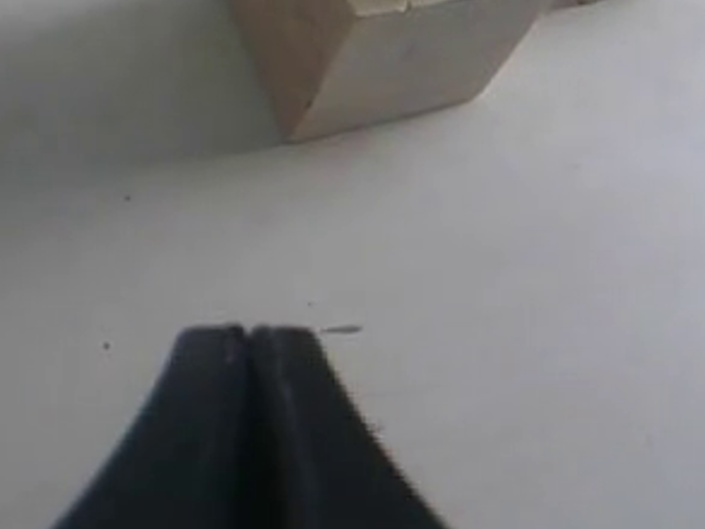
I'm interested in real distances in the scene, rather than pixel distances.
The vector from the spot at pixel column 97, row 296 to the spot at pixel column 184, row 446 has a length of 28.7 centimeters.
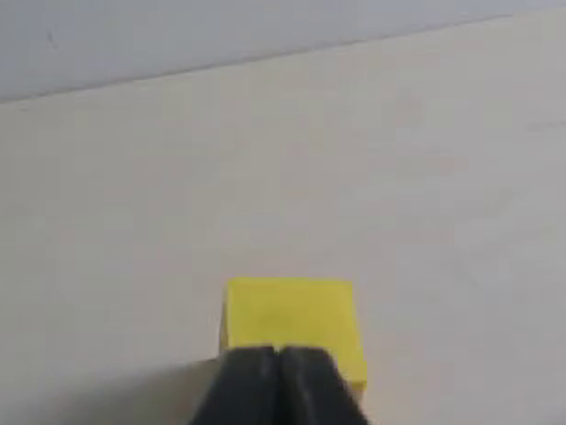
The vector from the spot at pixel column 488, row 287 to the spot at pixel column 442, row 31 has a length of 28.6 centimeters.
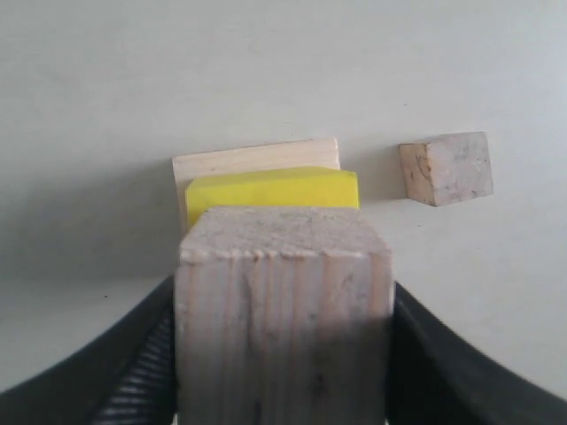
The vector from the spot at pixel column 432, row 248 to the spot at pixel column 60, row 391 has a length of 28.3 centimeters.
